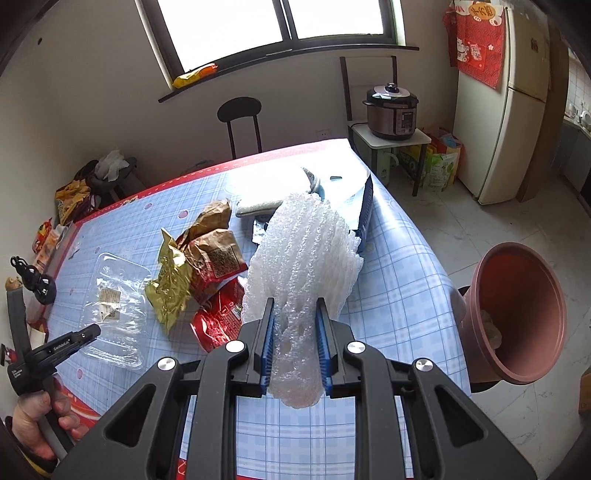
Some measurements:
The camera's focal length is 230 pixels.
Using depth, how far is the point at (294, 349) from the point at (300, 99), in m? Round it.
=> 1.37
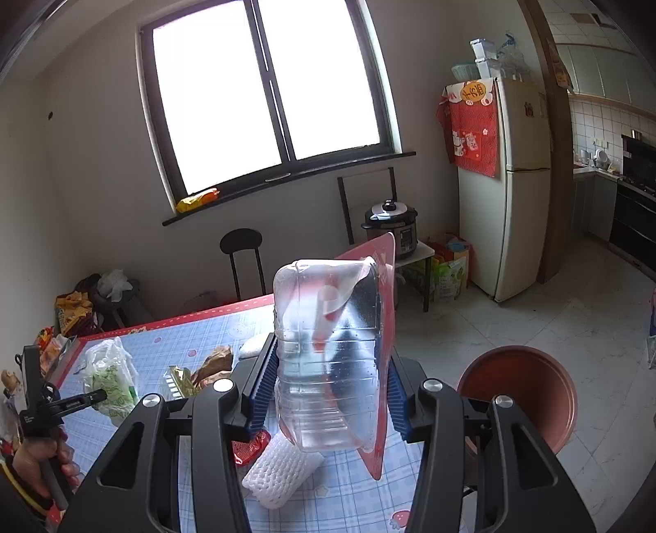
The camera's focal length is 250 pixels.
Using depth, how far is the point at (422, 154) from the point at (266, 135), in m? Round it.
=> 0.99
